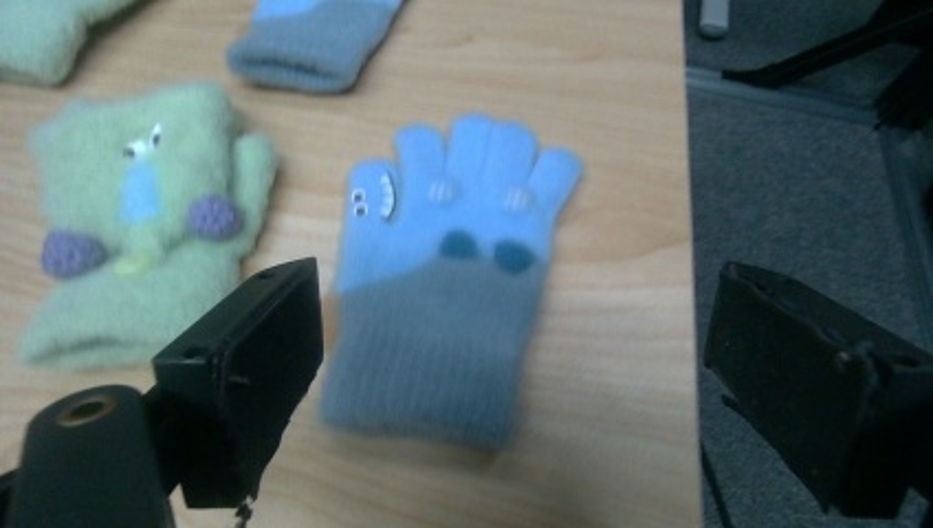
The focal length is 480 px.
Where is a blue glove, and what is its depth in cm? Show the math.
Position in the image: (441, 273)
Edge pixels: (340, 253), (539, 303)
Size in the image = √((539 - 340)² + (303 - 253)²) = 205 px
Real size ≈ 7.0 cm
Depth = focal length × real size / size in the image = 480 × 7.0 / 205 = 16.4 cm
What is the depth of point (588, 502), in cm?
13.5
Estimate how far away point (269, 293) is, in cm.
7.7
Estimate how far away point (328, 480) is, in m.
0.137
